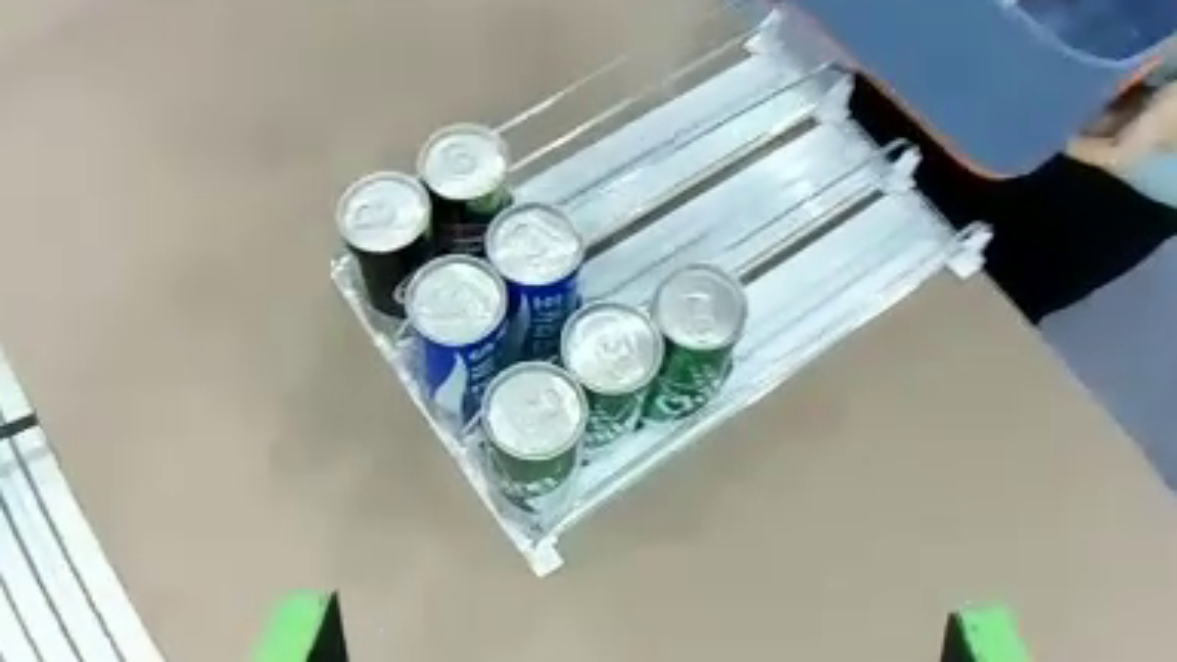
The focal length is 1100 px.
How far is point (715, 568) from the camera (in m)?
0.66
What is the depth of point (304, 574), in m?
0.64
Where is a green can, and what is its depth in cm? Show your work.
Pixel: (534, 409)
Edge pixels: (485, 435), (583, 435)
Size in the image = 583 - 485 = 98 px
Physical size ≈ 4.8 cm
Distance from the camera = focal length * physical size / size in the image = 1100 * 4.8 / 98 = 53.9 cm
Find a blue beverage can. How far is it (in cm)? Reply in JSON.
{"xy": [534, 246], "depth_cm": 58.5}
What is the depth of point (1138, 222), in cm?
82.5
